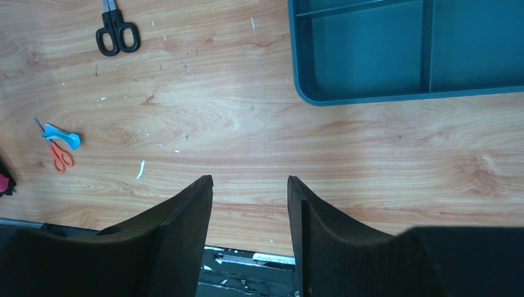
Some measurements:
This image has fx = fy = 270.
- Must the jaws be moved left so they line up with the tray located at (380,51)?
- No
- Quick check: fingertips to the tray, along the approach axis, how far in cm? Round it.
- 13 cm
